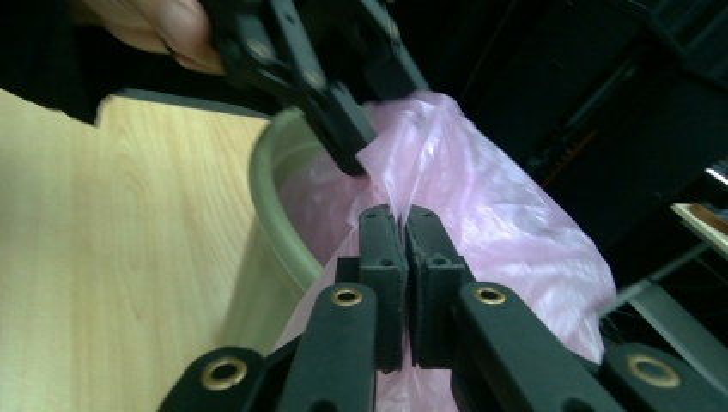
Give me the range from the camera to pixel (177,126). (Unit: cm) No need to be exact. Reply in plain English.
The camera sees pixel (177,126) at a depth of 48 cm.
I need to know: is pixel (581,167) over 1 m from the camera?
Yes.
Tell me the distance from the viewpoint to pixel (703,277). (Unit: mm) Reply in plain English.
Pixel (703,277) lies at roughly 1529 mm from the camera.
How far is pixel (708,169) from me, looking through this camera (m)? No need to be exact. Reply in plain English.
Pixel (708,169) sits 1.29 m from the camera.
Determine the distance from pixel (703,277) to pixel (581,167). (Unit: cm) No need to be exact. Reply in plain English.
In the real scene, pixel (703,277) and pixel (581,167) are separated by 65 cm, point to point.
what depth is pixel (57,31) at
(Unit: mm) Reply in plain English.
In this image, the depth of pixel (57,31) is roughly 186 mm.
